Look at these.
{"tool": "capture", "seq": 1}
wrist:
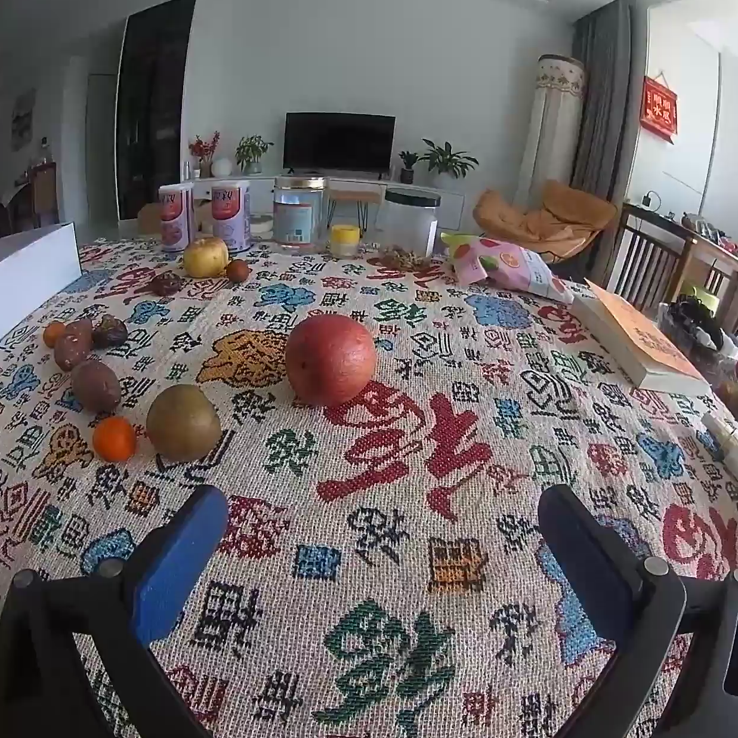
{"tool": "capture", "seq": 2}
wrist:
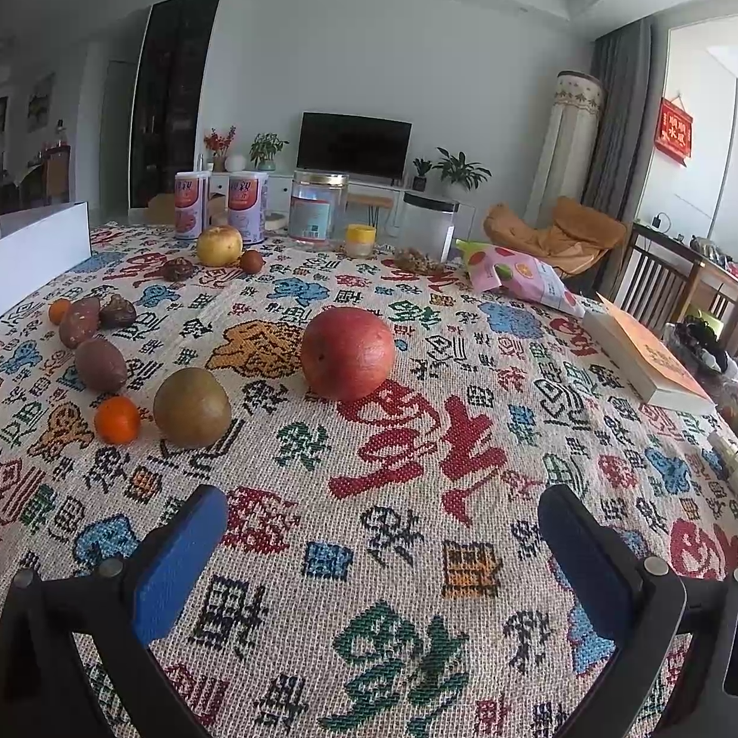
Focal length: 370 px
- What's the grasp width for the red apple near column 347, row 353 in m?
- 0.066m
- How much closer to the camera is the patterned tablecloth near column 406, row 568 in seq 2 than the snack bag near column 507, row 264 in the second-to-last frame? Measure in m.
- 0.329m
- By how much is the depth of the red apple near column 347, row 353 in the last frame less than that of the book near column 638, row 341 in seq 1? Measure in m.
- 0.135m
